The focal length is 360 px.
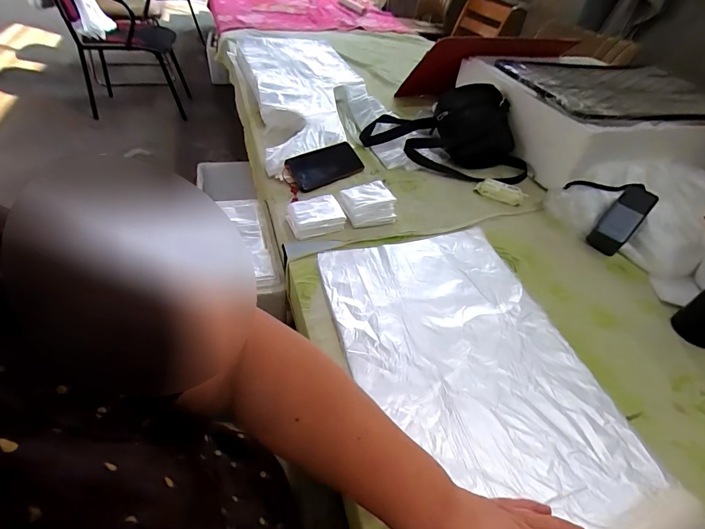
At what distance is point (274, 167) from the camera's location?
0.754 meters

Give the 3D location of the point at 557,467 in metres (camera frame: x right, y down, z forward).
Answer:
(0.220, 0.218, 0.391)

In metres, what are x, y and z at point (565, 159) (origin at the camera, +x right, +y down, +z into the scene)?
(0.434, -0.214, 0.742)

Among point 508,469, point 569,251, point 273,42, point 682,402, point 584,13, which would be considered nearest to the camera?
point 508,469

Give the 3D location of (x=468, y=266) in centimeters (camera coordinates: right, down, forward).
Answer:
(19.2, 0.3, 60.3)

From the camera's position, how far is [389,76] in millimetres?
1368

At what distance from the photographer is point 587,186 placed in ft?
2.350

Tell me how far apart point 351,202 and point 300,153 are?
0.665ft

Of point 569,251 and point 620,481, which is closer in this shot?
point 620,481

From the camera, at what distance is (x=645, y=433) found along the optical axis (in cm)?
43.5

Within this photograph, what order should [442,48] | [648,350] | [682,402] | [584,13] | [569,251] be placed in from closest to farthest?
[682,402] → [648,350] → [569,251] → [442,48] → [584,13]

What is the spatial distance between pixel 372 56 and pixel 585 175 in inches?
40.39

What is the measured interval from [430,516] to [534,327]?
0.336m

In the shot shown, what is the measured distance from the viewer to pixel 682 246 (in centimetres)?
64.1

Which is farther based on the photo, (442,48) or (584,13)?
(584,13)

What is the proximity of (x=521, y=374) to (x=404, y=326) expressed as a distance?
158 millimetres

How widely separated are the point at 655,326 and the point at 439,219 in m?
0.373

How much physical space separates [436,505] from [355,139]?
813 mm

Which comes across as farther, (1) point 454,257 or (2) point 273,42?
(2) point 273,42

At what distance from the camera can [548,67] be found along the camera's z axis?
0.923m

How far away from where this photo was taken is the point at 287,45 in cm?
134.9

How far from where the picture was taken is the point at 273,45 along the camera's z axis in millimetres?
1283

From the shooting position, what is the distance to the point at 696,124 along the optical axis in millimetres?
717
